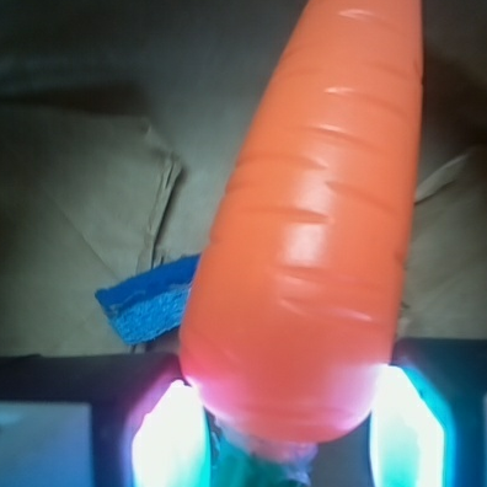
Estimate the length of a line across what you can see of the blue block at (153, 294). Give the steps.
Physical size ~ 2.3 cm
Opposite edges: (145, 272), (169, 331)
Apparent size = sqrt((169 - 145)**2 + (331 - 272)**2) = 64 px
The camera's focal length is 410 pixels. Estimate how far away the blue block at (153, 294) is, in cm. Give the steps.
Depth = focal length * physical size / apparent size = 410 * 2.3 / 64 = 14.7 cm
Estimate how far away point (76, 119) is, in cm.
17.2
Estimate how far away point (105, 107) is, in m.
0.17
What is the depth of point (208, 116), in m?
0.18
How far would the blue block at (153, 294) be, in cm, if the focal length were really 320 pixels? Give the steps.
Depth = focal length * physical size / apparent size = 320 * 2.3 / 64 = 11.5 cm
